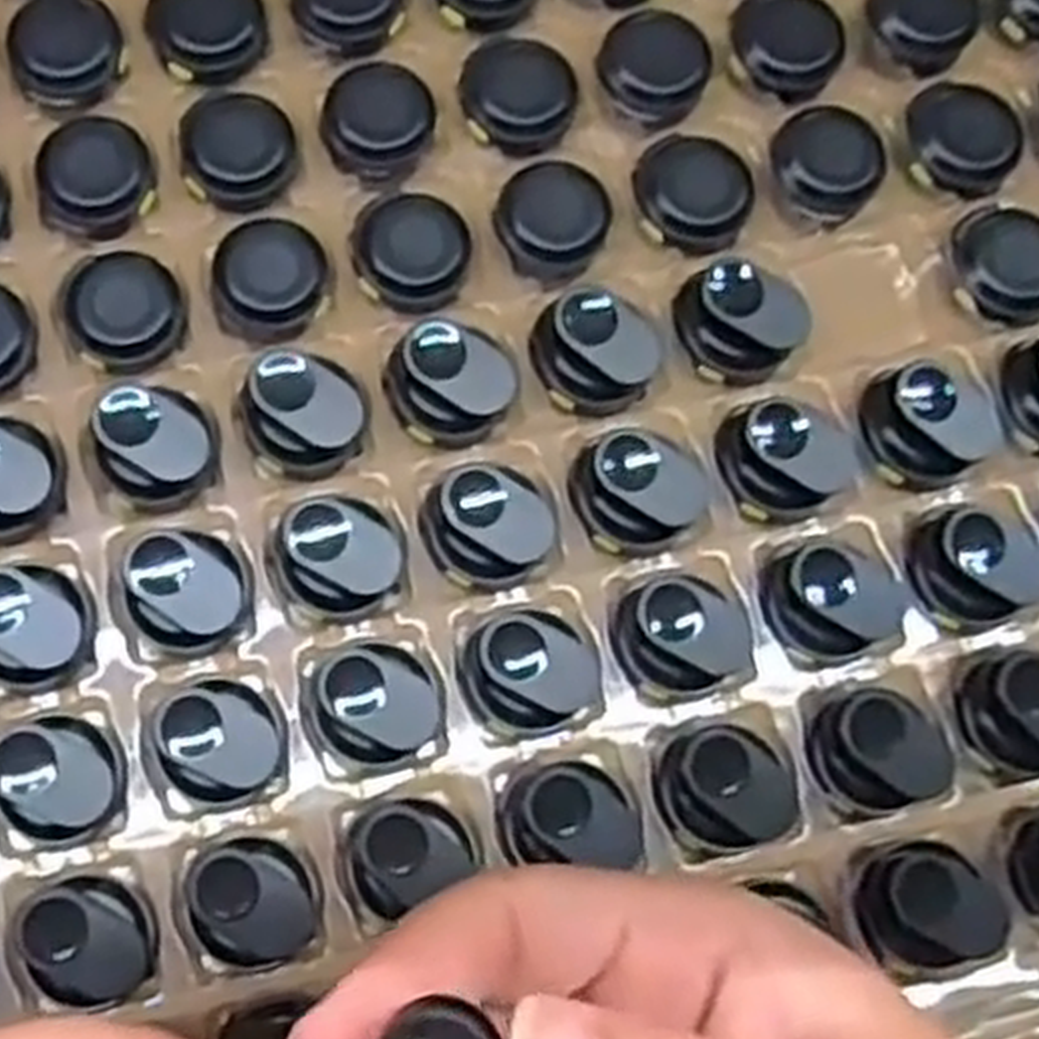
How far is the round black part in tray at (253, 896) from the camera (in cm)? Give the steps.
Edges: (185, 902), (321, 902)
Actual size ≈ 3.0 cm
Size in pixels = 321 − 185 = 136 px
Focal length ≈ 1390 px
Depth = focal length × actual size / size in pixels = 1390 × 3.0 / 136 = 30.7 cm
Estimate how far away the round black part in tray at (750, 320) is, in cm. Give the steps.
Edges: (673, 318), (810, 318)
Actual size ≈ 3.3 cm
Size in pixels = 810 − 673 = 137 px
Depth = focal length × actual size / size in pixels = 1390 × 3.3 / 137 = 33.5 cm
